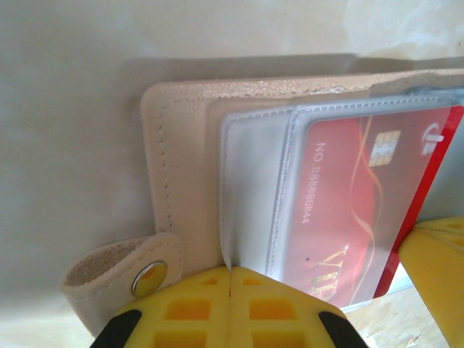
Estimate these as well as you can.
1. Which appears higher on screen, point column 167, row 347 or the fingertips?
In the picture, the fingertips appear higher than point column 167, row 347.
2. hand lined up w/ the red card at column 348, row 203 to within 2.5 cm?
nope
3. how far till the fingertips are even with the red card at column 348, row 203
Approx. 1.0 cm.
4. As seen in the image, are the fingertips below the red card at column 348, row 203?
Yep.
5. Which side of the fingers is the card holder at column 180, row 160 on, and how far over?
It's 1.2 cm left.
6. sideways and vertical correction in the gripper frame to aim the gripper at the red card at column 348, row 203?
Move 3.8 cm right and 2.4 cm up.
